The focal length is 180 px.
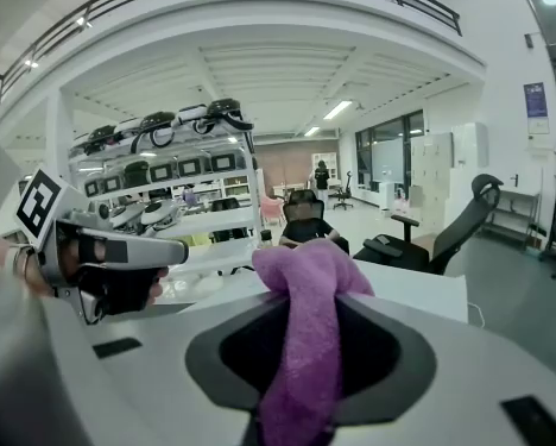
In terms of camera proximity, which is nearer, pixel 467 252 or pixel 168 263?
pixel 168 263

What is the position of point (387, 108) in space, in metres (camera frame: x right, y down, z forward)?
(2.717, -2.925, 3.476)

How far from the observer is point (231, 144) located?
60.25 inches

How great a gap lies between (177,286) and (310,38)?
3291 millimetres

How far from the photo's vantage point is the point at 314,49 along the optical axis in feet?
5.276

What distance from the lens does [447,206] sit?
2010 mm

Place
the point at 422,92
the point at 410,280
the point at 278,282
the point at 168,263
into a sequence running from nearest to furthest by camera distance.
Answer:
the point at 278,282 < the point at 168,263 < the point at 410,280 < the point at 422,92

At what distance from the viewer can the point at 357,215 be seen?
427.1 cm

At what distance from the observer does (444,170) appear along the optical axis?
6.495ft

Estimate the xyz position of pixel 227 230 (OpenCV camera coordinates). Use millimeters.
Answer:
(-658, 97, 2363)

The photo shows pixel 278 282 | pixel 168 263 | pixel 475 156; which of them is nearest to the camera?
pixel 278 282

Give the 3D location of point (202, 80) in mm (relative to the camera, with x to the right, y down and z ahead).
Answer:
(-1106, -1867, 1977)

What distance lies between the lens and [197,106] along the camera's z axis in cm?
138.8

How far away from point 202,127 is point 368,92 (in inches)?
135.14

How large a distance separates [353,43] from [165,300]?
11.610 ft

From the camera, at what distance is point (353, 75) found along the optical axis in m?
2.189

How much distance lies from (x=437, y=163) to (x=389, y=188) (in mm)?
1787

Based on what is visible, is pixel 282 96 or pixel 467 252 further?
pixel 282 96

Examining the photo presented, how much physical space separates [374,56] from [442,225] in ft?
9.255

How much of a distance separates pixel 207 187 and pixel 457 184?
7014 mm

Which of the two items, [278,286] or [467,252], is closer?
[278,286]

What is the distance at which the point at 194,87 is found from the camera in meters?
2.362

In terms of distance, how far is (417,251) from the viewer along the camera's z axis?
1.104 meters
